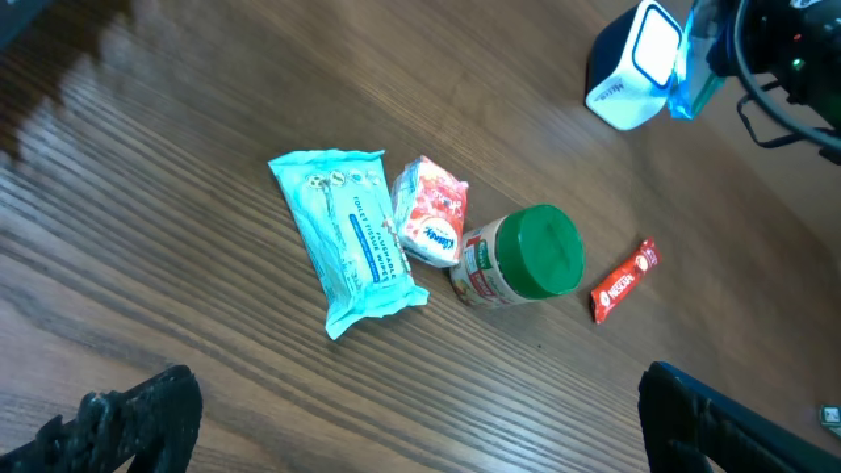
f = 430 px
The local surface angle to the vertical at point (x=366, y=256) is 78 degrees.
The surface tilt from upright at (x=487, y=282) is 1 degree.
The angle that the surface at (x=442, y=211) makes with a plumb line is 90 degrees.
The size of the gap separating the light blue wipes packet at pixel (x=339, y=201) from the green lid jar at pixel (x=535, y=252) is 4 centimeters.
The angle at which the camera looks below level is 55 degrees.
